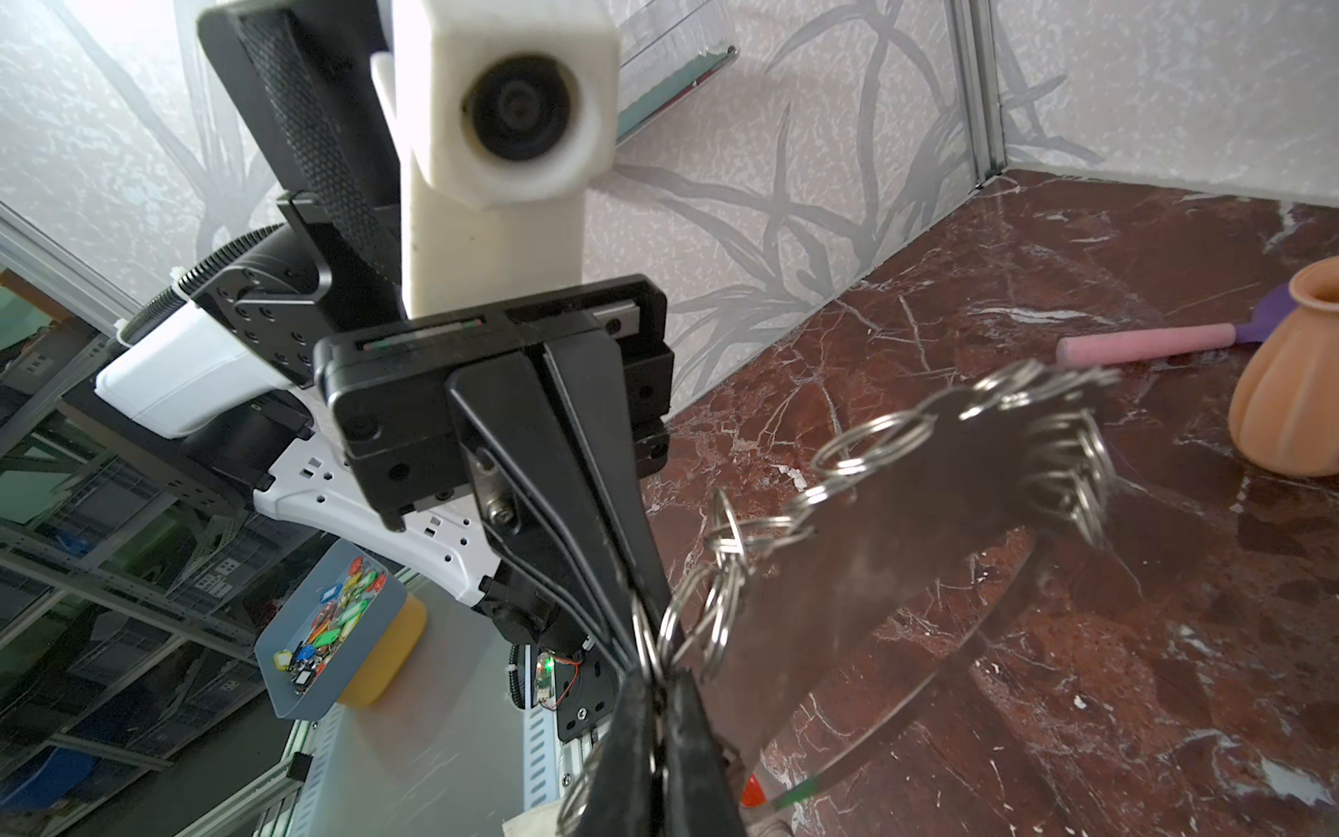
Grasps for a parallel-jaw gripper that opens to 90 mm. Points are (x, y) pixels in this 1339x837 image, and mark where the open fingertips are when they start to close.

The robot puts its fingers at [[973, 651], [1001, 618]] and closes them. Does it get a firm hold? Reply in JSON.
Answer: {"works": false, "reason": "too_narrow"}

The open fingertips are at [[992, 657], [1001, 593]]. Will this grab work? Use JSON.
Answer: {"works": false, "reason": "finger_hits_object"}

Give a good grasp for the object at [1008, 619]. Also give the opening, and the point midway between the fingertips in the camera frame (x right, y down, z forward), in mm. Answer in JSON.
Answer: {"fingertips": [[948, 626], [1004, 667]], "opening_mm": 38, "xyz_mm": [227, 147, 330]}

